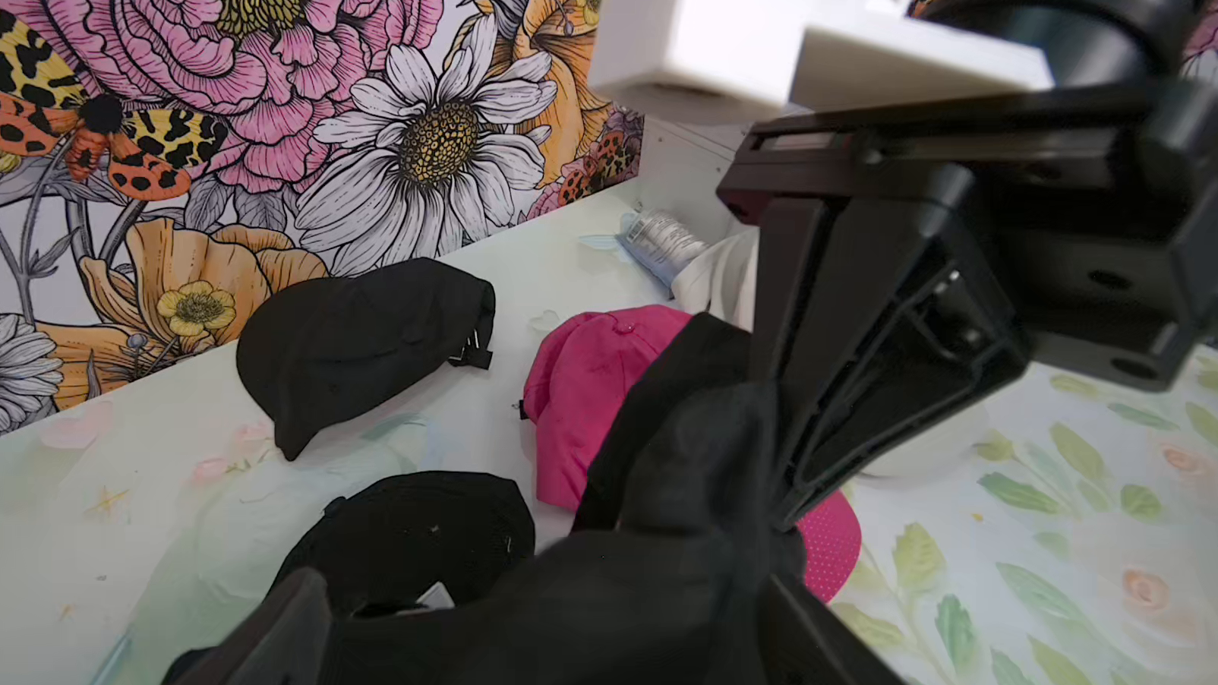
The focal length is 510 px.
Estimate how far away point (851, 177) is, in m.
0.139
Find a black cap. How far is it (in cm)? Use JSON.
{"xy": [342, 341], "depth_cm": 41.2}
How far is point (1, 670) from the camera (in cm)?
30.6
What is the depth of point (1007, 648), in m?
0.316
